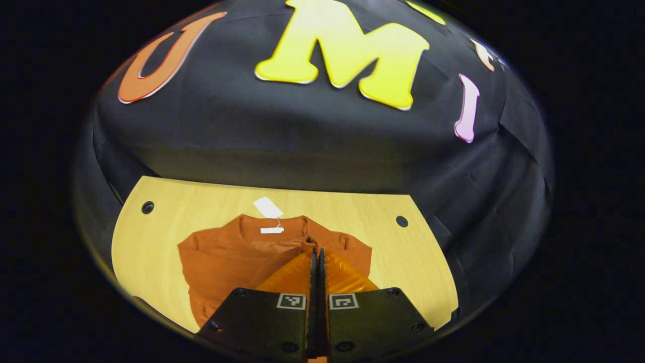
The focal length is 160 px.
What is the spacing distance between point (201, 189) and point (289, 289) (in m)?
0.421

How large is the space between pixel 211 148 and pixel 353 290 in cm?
40.6

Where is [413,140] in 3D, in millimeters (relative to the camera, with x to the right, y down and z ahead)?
(263, -141, 386)

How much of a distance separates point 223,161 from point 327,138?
0.877 ft

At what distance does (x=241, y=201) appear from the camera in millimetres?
364

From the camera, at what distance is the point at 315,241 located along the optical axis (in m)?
0.328

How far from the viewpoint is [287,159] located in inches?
15.12

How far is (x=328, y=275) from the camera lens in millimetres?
96

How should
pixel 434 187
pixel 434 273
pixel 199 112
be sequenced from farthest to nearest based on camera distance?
pixel 434 187, pixel 434 273, pixel 199 112

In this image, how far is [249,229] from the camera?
30.9 centimetres

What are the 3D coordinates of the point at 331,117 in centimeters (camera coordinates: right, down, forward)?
(2.2, -16.2, 31.5)

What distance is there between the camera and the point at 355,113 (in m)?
0.312

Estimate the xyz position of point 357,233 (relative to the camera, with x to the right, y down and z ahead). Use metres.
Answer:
(0.092, 0.139, 0.380)

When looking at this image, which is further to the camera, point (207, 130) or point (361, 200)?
point (361, 200)

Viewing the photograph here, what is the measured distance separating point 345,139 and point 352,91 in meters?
0.131

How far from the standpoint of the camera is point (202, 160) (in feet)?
1.096

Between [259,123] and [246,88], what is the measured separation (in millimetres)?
92

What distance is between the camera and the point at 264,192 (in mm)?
414

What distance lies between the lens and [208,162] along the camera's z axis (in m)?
0.342

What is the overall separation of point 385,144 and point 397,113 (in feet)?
0.341

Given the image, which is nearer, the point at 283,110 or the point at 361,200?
the point at 283,110

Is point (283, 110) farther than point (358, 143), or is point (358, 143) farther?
point (358, 143)

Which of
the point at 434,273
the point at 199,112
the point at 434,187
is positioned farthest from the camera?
the point at 434,187
